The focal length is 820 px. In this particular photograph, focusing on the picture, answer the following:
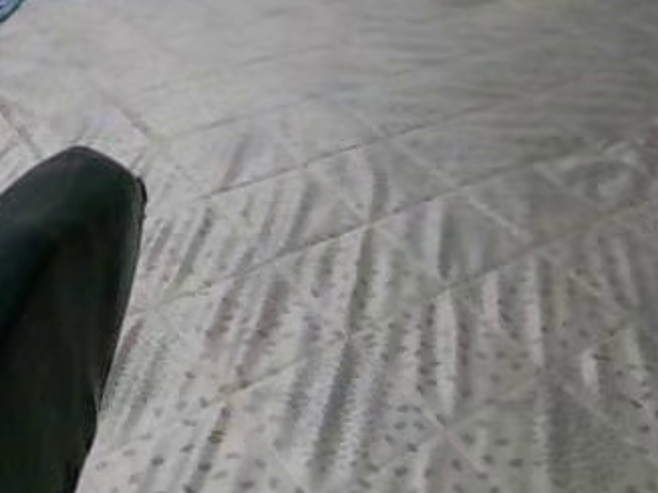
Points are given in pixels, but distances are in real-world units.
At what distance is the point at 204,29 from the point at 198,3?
0.224ft

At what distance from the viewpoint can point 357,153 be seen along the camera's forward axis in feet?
2.542

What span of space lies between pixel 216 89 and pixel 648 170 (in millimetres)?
442

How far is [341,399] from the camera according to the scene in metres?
0.566

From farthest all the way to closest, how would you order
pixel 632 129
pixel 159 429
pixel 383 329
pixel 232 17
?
1. pixel 232 17
2. pixel 632 129
3. pixel 383 329
4. pixel 159 429

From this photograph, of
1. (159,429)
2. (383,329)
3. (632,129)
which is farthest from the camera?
(632,129)

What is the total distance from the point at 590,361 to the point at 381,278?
16.7 cm

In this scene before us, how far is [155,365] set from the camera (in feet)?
1.889

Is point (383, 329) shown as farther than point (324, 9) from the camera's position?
No

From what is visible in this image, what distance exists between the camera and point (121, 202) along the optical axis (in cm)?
9.6

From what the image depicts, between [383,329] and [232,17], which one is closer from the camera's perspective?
[383,329]

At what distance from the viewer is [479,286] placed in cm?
65.4

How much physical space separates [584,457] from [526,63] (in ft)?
1.722

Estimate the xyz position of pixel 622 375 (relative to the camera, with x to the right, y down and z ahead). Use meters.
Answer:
(0.212, 0.092, 0.599)

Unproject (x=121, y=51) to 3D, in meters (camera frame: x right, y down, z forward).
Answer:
(-0.229, -0.216, 0.893)

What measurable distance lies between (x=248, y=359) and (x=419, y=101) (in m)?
0.386

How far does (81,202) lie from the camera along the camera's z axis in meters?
0.085

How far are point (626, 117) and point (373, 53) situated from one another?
28.8 centimetres

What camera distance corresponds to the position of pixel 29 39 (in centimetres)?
90.0

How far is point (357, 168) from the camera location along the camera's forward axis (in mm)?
758

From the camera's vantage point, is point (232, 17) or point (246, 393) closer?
point (246, 393)

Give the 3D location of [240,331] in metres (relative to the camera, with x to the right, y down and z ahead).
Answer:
(-0.063, 0.060, 0.604)

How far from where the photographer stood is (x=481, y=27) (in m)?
0.996
